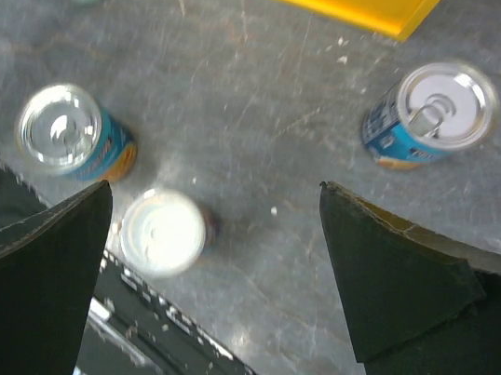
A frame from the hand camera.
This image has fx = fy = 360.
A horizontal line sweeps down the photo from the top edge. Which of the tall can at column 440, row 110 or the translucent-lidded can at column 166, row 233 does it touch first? the tall can
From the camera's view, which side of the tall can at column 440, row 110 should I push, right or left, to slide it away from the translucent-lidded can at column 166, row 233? left
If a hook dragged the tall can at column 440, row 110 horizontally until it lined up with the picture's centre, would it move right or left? left
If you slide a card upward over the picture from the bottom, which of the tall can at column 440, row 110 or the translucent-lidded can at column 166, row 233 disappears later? the tall can
